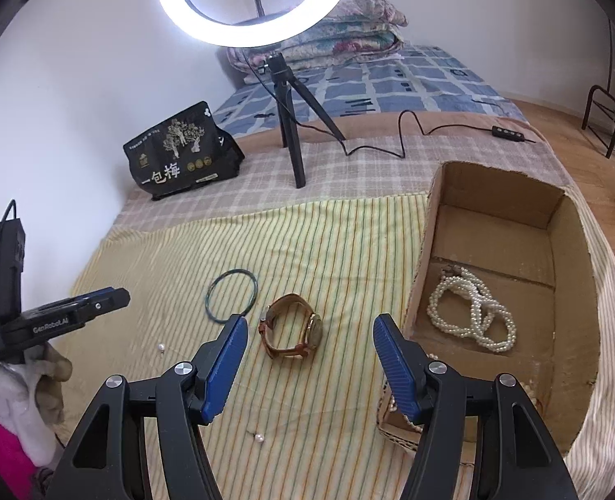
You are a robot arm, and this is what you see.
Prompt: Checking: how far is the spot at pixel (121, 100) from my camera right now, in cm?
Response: 45.4

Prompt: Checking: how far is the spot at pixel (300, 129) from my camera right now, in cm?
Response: 47.2

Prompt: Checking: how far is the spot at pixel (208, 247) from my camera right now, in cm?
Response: 33.3

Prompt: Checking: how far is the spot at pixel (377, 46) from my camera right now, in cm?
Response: 72.6

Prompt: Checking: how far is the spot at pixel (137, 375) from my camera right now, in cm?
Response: 24.0

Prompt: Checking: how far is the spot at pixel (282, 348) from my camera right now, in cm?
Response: 22.4

